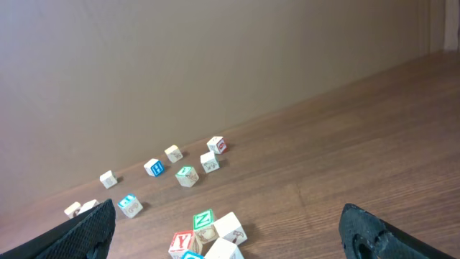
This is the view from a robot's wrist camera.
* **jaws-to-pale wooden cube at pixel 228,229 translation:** 0.1 cm to the right, 16.9 cm down and 14.6 cm forward
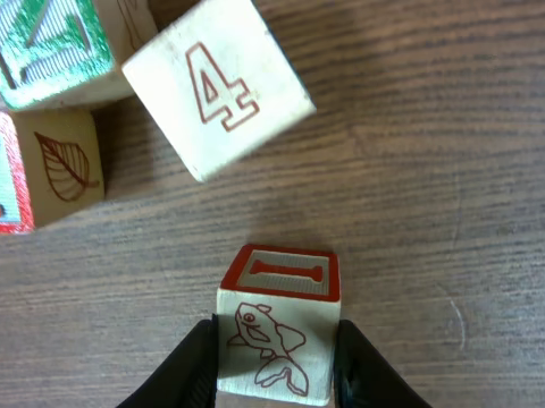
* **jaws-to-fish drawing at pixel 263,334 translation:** 0.3 cm to the left, 0.4 cm up and 0.3 cm back
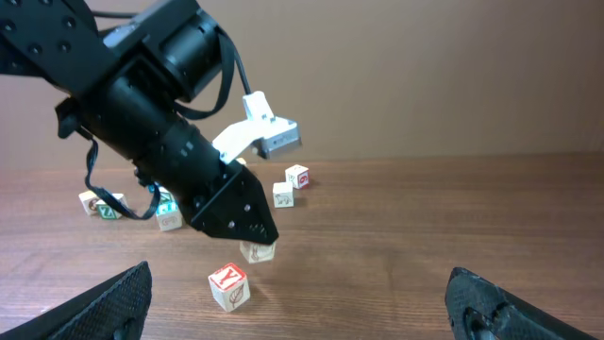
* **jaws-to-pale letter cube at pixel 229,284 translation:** 7.1 cm to the left, 16.1 cm down and 15.9 cm forward
